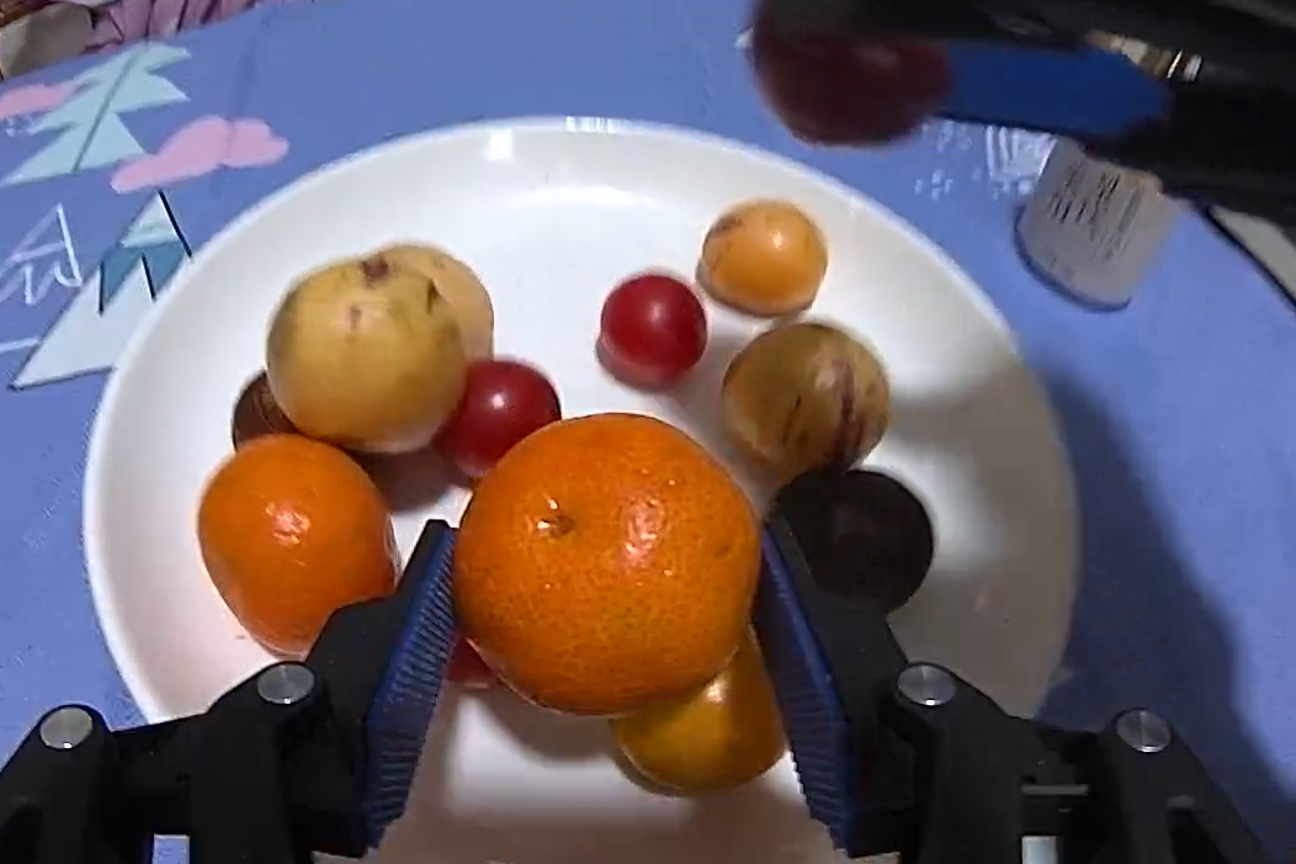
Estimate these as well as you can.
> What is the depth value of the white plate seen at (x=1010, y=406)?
7.8 inches
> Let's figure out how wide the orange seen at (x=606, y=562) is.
1.7 inches
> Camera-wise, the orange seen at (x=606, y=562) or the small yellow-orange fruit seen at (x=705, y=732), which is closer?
The orange
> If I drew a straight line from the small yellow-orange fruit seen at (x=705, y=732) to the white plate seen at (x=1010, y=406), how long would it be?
5.3 inches
